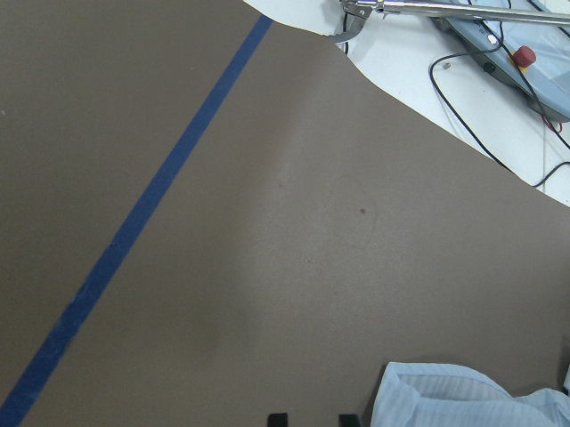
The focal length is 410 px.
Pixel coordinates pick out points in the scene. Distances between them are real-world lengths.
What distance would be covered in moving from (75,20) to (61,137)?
0.084 meters

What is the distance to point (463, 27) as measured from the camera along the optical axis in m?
0.575

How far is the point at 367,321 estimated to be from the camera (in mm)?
250

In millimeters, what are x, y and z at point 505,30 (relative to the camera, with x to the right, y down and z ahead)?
(327, -276, 613)

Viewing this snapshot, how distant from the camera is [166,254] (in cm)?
21.8

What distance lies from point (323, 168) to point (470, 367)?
0.528ft

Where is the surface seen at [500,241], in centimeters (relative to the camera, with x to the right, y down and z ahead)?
(16.8, 2.0, 32.4)

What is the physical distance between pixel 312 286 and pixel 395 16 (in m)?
0.475

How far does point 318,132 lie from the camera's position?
29.3 cm

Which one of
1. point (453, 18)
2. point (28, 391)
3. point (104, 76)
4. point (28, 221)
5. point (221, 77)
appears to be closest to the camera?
point (28, 391)

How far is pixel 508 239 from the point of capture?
1.075ft

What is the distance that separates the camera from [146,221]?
0.220 m

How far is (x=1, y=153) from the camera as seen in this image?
8.08 inches

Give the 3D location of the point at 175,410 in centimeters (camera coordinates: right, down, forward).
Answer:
(-5.1, 9.0, 19.2)

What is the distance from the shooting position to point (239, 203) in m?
0.246

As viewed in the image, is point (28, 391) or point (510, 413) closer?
point (28, 391)

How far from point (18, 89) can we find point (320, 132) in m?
0.183

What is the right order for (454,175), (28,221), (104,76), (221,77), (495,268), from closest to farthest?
(28,221) → (104,76) → (221,77) → (495,268) → (454,175)

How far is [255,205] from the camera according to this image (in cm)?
25.0

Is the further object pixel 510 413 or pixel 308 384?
pixel 510 413

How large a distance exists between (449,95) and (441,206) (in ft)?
0.980

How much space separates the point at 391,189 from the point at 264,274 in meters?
0.121

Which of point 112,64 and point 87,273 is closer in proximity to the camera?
point 87,273
